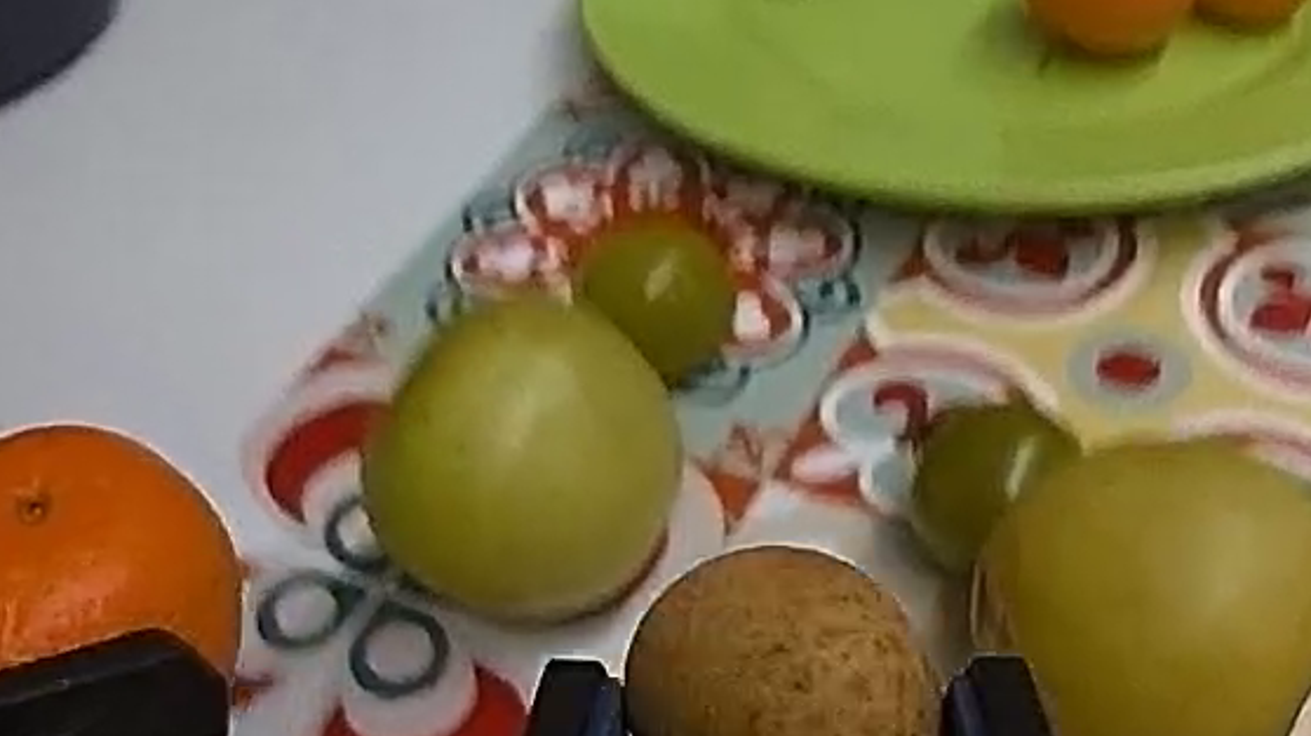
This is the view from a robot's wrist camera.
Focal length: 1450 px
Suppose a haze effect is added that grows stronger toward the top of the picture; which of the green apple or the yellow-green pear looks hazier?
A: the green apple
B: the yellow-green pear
A
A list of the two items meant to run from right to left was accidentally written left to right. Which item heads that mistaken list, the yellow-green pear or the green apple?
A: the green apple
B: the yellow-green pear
A
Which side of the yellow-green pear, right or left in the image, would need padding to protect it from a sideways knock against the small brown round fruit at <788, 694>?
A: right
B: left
B
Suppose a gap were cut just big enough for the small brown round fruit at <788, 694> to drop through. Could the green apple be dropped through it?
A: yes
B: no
B
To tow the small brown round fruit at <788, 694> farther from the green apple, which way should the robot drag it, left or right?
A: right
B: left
A
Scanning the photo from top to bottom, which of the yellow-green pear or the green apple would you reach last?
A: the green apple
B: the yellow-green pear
B
